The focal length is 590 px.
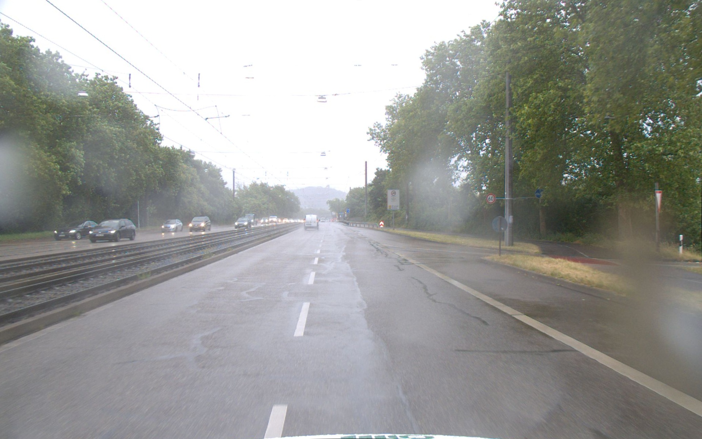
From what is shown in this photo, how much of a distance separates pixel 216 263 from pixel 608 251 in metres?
21.8

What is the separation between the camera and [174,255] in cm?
2399

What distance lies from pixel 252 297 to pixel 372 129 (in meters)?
70.0

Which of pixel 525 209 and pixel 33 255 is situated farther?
pixel 525 209

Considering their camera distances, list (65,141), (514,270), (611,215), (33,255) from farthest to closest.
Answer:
(65,141), (611,215), (33,255), (514,270)

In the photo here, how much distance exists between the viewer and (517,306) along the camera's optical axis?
1034 cm

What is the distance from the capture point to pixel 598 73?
16854 mm

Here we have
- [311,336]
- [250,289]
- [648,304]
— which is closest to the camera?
[311,336]

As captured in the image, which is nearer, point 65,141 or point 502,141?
point 502,141

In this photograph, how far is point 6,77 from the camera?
45648mm

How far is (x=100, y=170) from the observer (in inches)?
2334

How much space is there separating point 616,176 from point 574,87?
5172 millimetres

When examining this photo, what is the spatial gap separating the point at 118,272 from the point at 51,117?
1543 inches

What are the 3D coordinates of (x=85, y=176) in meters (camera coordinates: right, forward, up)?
(-27.81, 60.42, 3.84)

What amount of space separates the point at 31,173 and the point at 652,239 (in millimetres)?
48204

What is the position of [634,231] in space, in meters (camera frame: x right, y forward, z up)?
(18.07, 38.38, -0.92)

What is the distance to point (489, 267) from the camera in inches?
718

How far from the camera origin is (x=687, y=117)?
34.8 meters

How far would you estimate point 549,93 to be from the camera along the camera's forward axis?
30679mm

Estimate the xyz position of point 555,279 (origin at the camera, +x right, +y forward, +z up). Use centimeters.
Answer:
(499, 1480, -152)

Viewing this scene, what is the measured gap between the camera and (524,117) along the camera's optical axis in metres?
31.1

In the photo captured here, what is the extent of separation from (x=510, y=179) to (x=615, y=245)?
34.9 ft

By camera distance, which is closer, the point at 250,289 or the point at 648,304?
the point at 648,304
